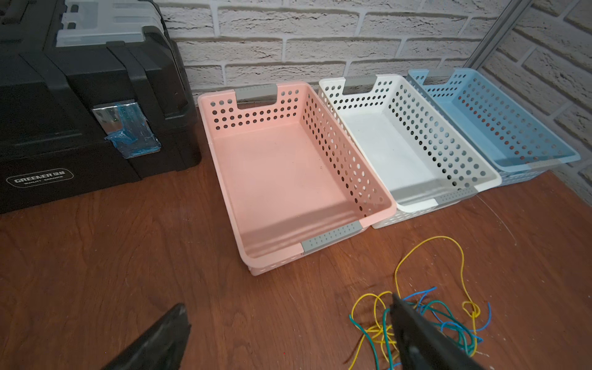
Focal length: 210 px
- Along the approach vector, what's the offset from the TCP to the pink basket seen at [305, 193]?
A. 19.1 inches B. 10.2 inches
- B.
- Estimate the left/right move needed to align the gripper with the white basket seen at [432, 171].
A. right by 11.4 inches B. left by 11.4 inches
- A.
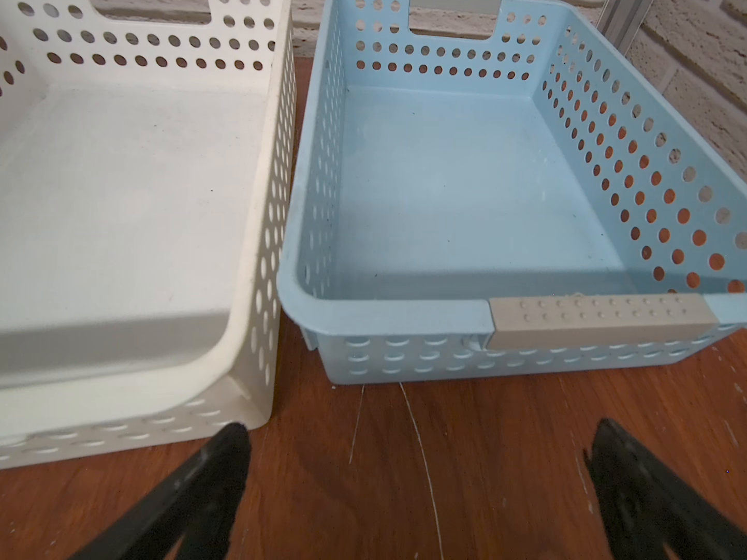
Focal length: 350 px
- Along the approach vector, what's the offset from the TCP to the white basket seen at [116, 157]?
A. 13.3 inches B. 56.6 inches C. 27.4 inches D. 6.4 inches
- D.
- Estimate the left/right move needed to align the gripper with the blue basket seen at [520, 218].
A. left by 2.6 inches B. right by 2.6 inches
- B.
